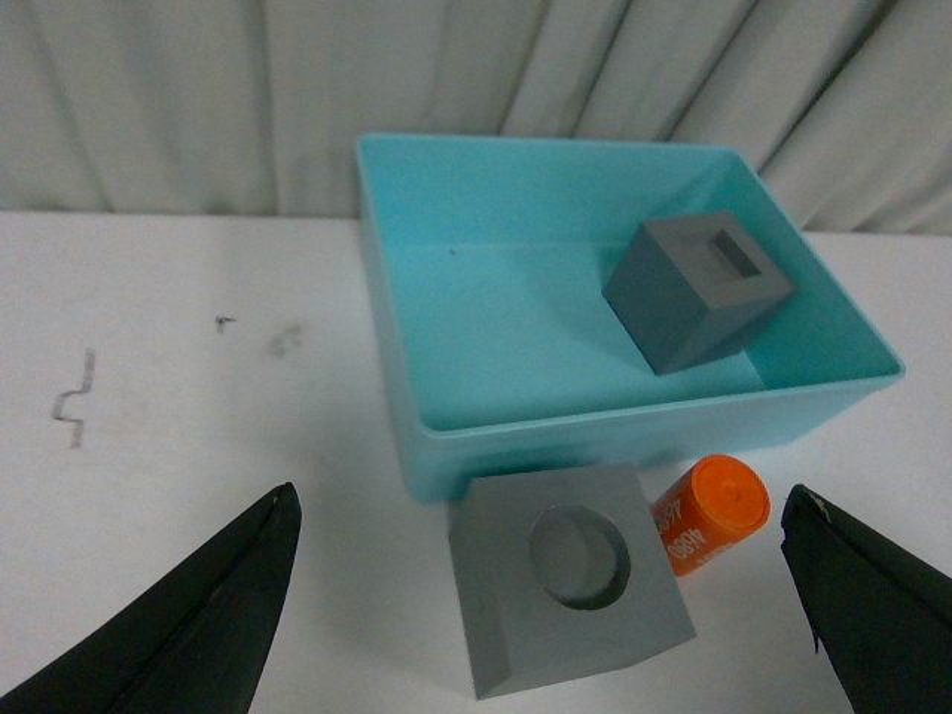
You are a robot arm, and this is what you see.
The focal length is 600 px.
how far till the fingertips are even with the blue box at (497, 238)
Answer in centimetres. In the pointing direction, the distance still to close between the jaws and the blue box at (497, 238) is 41 cm.
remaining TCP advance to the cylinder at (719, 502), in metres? Moving straight along its axis, the tool tip reaches the level of the cylinder at (719, 502) after 0.16 m.
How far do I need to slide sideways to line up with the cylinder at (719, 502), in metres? The sideways correction needed to align the end effector with the cylinder at (719, 502) is 0.12 m to the right.
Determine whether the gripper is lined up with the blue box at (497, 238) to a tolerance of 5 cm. No
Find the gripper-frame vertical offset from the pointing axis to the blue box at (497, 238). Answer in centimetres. For the arm to point straight at the blue box at (497, 238), its up/down shift in the tool frame is 9 cm down.
